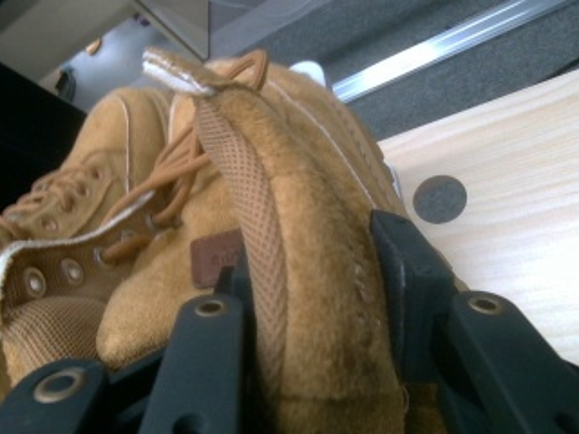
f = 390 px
Determine whether pixel (x=140, y=373) or pixel (x=107, y=55) is closer to the camera. Answer: pixel (x=140, y=373)
Pixel (x=505, y=212) is how far from the camera in m? Round it. Answer: approx. 0.34 metres
Give the depth of pixel (x=534, y=364) relative to the camera. Use m. Round it. Answer: approx. 0.06 metres
How far from the camera would you say pixel (x=259, y=344) is in m? Round it. Answer: approx. 0.07 metres
Kindly provide the distance between pixel (x=534, y=364) and pixel (x=505, y=212). Use m. Round it. Answer: approx. 0.33 metres
